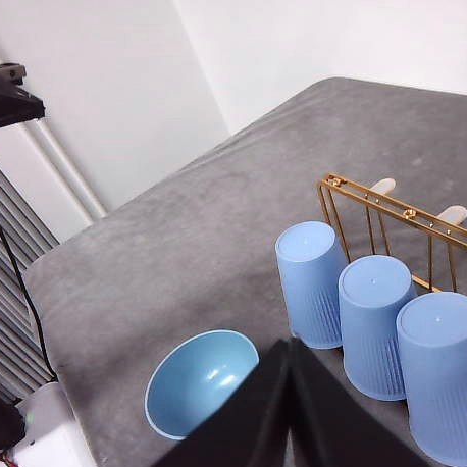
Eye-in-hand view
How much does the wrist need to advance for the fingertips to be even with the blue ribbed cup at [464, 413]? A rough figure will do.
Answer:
~14 cm.
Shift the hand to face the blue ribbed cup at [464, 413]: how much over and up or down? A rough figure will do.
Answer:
Right 12 cm, then down 14 cm.
